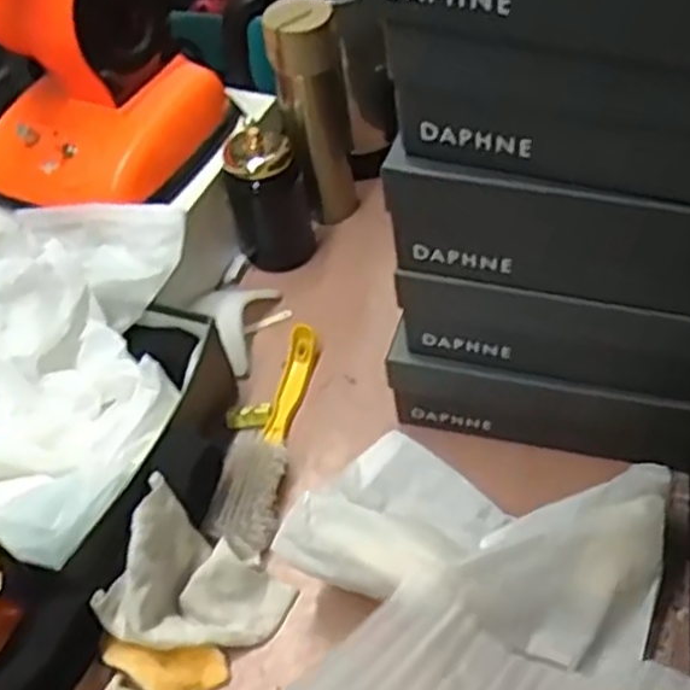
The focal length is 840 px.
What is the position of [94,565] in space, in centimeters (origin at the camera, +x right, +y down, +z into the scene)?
(-18.3, 16.3, 63.4)

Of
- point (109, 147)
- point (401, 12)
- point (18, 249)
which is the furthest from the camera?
point (109, 147)

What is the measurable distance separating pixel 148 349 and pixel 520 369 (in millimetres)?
342

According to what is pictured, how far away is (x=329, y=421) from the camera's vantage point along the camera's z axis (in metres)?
0.76

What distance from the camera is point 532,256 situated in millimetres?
572

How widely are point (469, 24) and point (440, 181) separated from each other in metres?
0.11

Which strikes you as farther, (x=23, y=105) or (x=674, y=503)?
(x=23, y=105)

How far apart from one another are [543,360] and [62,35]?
0.49 metres

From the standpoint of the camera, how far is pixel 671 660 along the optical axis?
0.59 meters

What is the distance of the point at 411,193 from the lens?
1.859 ft

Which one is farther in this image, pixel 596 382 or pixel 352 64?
pixel 352 64

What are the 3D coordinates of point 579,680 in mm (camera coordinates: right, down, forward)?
(160, 229, 550)

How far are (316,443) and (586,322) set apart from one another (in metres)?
0.27

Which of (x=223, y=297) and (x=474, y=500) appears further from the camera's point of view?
(x=223, y=297)

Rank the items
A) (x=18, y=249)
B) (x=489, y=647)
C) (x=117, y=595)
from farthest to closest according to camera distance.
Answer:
(x=18, y=249), (x=117, y=595), (x=489, y=647)

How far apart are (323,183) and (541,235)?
40.0 cm

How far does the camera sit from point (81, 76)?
30.50 inches

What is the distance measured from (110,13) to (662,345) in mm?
546

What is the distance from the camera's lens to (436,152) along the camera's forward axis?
0.54 metres

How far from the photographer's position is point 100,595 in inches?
24.91

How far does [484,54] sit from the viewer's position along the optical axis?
18.48 inches

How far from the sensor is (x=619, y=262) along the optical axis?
21.66 inches

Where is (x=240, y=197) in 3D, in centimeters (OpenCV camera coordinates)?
(-10.3, -14.8, 86.6)
